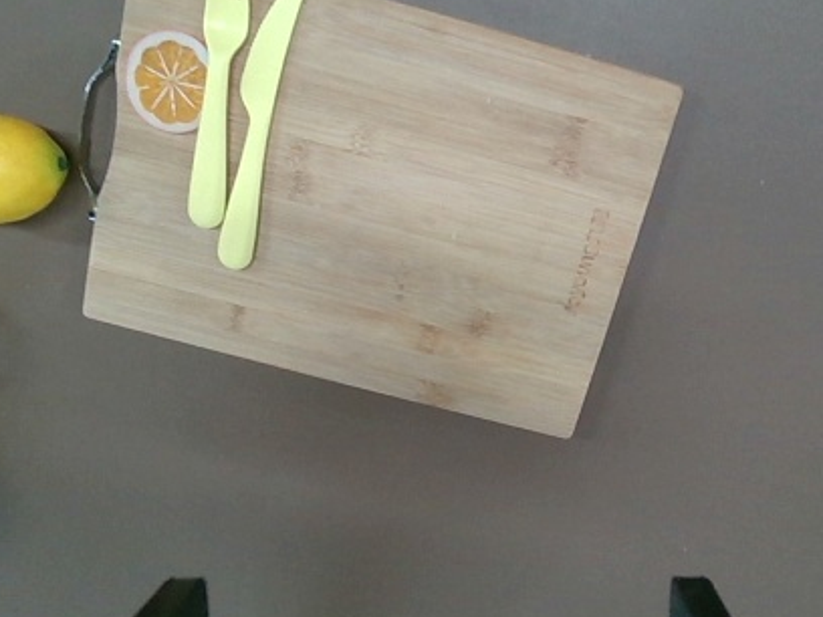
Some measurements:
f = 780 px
- the orange at (168,59) grip opening: 0.045 metres
- measured depth of the wooden cutting board: 0.476 metres
- distance between the wooden cutting board at (458,178) and the orange at (168,59): 0.183 metres
